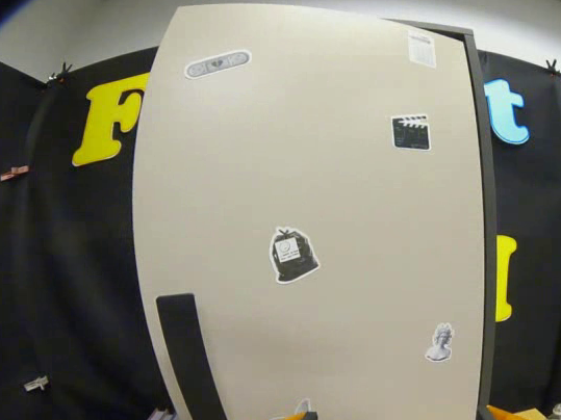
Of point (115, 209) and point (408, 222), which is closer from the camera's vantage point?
point (408, 222)

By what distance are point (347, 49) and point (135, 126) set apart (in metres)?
0.808

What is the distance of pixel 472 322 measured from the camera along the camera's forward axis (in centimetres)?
30.8

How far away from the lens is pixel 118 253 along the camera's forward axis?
0.868 metres

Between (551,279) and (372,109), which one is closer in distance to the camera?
(372,109)

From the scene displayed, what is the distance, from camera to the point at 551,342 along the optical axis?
780mm

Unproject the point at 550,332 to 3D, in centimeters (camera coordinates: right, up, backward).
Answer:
(86.4, -43.6, -78.5)

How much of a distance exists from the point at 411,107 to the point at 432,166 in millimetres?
76

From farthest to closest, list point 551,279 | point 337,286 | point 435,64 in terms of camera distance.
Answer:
1. point 551,279
2. point 435,64
3. point 337,286

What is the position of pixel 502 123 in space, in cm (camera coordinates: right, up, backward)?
(62.6, 33.9, -84.8)

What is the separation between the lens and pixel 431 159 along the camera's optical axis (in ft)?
1.045

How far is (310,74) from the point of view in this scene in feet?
0.993

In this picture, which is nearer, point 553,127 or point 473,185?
point 473,185

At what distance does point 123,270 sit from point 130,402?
43.8 cm

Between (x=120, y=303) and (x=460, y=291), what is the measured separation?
851 millimetres

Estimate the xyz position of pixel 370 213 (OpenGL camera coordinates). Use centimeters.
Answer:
(8.0, -0.3, -30.0)

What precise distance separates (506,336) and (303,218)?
92.5cm

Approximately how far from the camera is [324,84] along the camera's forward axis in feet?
1.000

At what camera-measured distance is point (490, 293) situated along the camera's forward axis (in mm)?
316

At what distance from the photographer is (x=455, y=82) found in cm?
33.7

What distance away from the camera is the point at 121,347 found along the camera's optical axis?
0.818 metres

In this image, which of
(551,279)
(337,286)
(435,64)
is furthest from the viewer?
(551,279)

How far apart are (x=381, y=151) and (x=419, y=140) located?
1.86 inches
